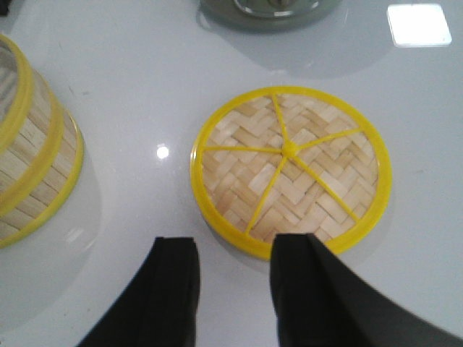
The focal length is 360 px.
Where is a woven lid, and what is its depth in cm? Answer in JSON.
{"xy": [288, 160], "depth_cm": 37.7}
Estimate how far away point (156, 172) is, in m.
0.425
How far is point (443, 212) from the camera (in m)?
0.383
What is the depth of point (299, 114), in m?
0.415
